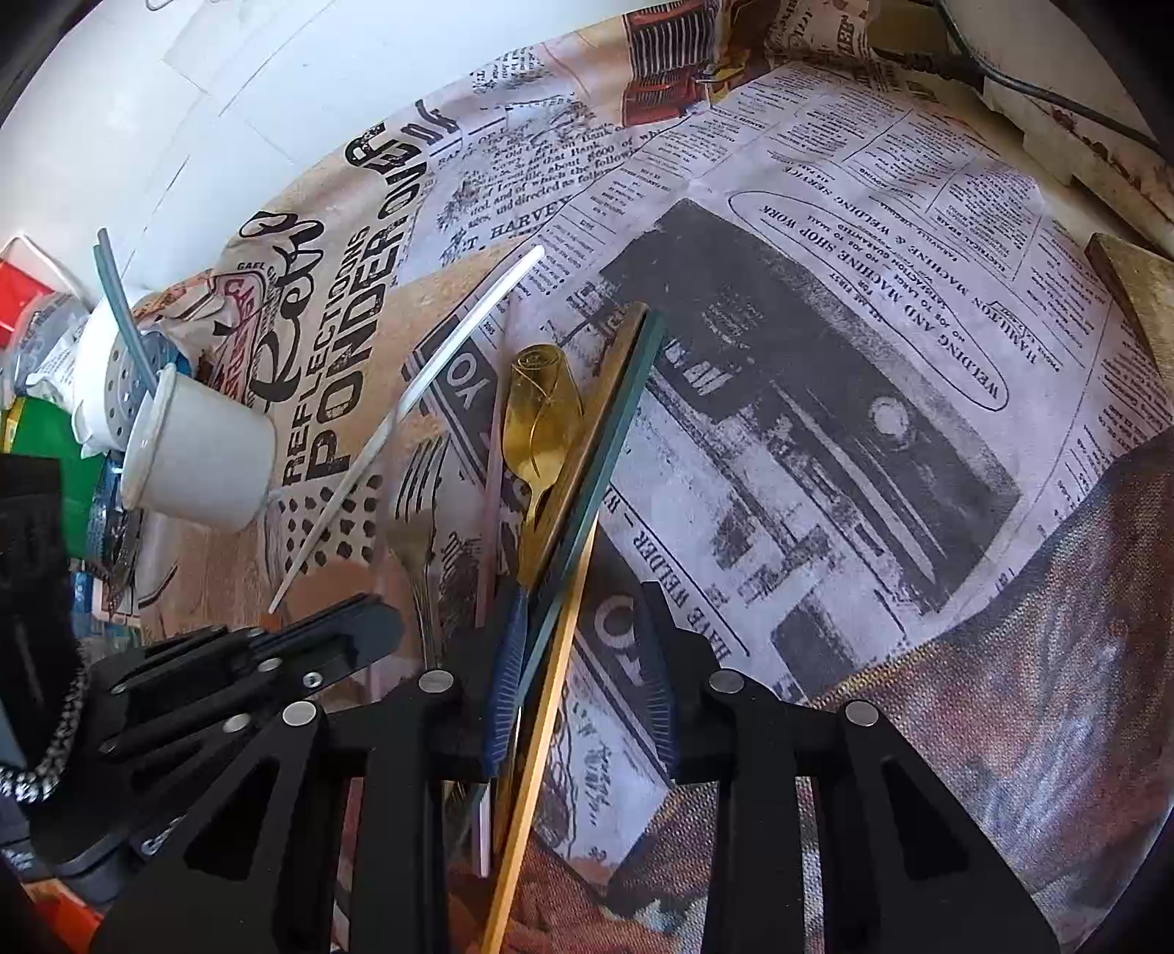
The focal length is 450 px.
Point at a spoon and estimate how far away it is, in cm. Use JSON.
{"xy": [544, 426], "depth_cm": 14.2}
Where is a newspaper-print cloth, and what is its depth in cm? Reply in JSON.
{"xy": [881, 331], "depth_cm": 11.6}
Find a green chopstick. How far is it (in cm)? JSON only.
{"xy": [610, 456], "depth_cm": 13.5}
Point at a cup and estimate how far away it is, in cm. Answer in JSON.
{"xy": [199, 463], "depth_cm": 19.0}
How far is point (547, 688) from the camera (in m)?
0.13
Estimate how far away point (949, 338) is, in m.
0.10
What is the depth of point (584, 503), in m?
0.13
